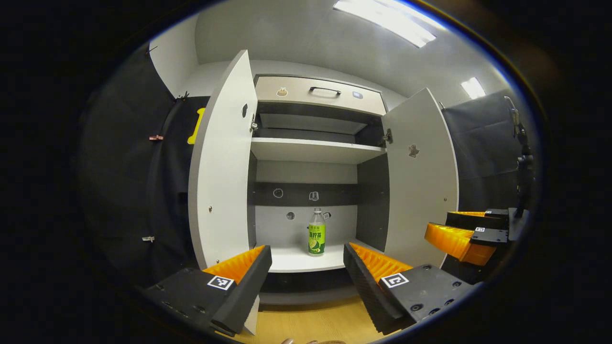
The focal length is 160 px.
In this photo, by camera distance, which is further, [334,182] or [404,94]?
[404,94]

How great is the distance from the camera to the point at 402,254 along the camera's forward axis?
0.346 metres

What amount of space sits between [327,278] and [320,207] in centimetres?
41.8

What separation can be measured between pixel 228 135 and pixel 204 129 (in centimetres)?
8.8

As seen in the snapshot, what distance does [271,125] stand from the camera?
0.688 m

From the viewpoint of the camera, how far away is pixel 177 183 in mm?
681

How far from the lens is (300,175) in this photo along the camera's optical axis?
702 mm

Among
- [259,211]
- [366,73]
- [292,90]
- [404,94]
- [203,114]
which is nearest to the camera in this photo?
[203,114]

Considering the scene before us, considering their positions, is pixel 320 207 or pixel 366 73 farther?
pixel 366 73

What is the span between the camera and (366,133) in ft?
2.109

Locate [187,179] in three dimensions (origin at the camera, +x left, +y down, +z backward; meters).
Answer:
(0.707, 0.036, -0.719)

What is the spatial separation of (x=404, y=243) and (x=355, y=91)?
25.77 inches

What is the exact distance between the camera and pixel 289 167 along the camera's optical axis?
0.700 meters

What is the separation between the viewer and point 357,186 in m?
0.737

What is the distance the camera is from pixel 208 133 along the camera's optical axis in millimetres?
167

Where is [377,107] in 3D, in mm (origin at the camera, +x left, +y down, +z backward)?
(-293, -307, -515)

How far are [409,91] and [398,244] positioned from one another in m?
2.249
